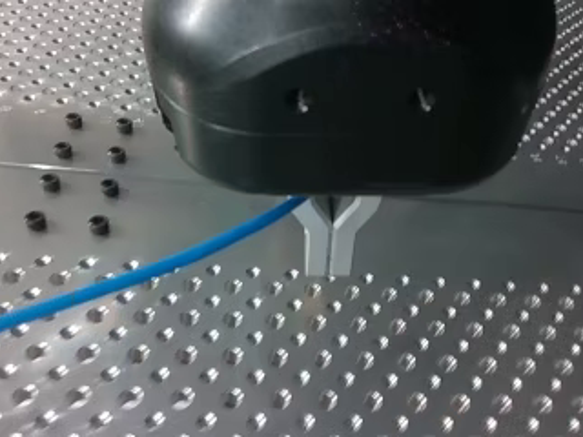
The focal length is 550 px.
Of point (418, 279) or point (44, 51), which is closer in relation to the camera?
point (418, 279)

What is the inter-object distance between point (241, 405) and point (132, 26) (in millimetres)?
344

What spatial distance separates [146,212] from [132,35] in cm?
20.6

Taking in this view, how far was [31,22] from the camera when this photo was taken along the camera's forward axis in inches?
16.98

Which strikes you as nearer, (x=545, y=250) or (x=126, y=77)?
(x=545, y=250)

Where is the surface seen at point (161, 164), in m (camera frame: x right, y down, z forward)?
(-0.077, -0.032, 0.329)

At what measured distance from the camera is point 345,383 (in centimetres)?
23.9

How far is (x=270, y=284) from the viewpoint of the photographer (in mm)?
274

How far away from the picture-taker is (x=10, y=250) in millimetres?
264

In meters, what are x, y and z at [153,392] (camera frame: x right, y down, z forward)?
(-0.056, 0.071, 0.223)

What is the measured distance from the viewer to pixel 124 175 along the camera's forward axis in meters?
0.317

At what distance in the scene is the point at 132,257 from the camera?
273mm

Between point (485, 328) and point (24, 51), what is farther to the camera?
point (24, 51)

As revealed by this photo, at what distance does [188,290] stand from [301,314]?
0.181ft

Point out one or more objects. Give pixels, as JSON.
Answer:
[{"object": "blue cable", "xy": [106, 288]}]

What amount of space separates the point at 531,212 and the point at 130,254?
24.7cm

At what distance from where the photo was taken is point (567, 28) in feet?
2.011

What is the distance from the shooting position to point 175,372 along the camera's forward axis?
231 millimetres
